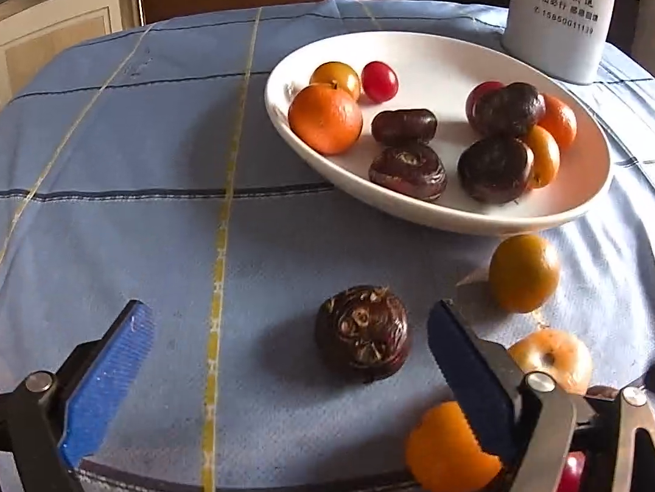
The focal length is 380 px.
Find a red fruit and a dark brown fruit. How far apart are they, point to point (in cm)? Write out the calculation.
Red fruit: pixel (380, 83), depth ≈ 26.8 cm
Dark brown fruit: pixel (360, 327), depth ≈ 13.8 cm
Difference across the image ≈ 14.6 cm
Depth difference = 26.8 - 13.8 = 13.0 cm
Distance = sqrt(difference across the image^2 + depth difference^2) = sqrt(14.6^2 + 13.0^2) = 19.5 cm
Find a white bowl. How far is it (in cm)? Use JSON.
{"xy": [438, 72], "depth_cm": 31.8}
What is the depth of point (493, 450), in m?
0.062
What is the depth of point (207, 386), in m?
0.143
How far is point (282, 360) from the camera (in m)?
0.151
